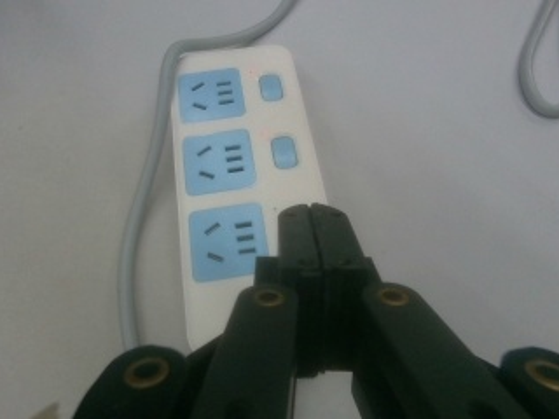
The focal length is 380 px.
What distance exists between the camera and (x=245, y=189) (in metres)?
0.179

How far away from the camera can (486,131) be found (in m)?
0.228

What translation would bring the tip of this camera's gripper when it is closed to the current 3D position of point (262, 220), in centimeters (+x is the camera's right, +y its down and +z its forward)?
(-1.5, -0.3, 6.1)

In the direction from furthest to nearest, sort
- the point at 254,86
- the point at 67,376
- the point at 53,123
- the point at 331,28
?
the point at 331,28
the point at 53,123
the point at 254,86
the point at 67,376

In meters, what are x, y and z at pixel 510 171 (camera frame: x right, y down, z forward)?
(0.132, -0.022, 0.217)

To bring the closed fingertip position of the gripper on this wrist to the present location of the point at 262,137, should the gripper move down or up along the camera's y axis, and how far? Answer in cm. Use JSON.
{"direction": "up", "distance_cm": 4.5}

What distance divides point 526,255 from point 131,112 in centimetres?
23.8

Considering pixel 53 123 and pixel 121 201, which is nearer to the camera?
pixel 121 201

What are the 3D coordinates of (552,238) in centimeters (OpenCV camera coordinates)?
(14.5, 1.5, 20.2)

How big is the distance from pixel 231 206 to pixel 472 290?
0.127 m

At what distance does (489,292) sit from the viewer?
19.1cm

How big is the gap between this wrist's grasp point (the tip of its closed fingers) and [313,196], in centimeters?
6.9

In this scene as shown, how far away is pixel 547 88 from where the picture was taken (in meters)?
0.241

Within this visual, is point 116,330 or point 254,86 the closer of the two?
point 116,330

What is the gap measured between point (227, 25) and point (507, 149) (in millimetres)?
197

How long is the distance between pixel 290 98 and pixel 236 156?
0.149ft

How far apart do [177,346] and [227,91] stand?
0.434 ft

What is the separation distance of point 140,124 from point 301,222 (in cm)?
15.7

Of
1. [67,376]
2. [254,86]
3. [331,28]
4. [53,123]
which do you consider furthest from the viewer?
[331,28]

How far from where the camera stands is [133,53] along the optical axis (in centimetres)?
25.1

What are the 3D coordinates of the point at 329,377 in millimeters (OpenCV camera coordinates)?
(23, 78, 174)

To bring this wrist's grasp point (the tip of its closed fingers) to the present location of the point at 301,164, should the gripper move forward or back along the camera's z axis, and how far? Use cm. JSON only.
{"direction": "forward", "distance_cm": 7.3}

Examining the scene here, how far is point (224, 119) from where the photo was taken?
0.196 metres

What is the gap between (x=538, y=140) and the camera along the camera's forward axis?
0.741ft

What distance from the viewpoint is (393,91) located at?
0.784 ft

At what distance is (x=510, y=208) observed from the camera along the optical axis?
0.209 meters

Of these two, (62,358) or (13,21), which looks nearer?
(62,358)
